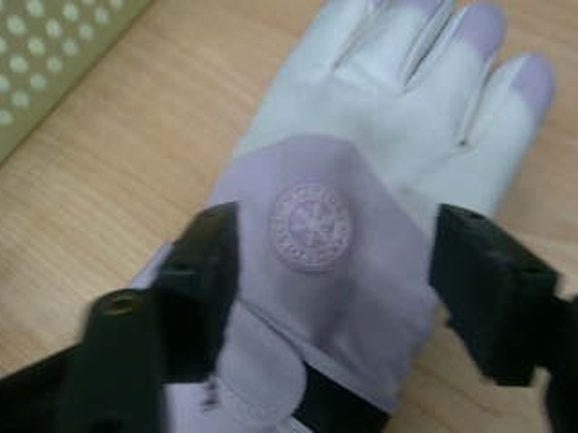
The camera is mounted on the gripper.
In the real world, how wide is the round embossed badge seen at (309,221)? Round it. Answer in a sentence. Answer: In reality, the round embossed badge seen at (309,221) is 2 cm wide.
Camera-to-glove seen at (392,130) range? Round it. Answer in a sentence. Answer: In this image, the depth of the glove seen at (392,130) is roughly 13 cm.
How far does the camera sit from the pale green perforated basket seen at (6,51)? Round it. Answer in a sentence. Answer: The pale green perforated basket seen at (6,51) lies at roughly 22 cm from the camera.
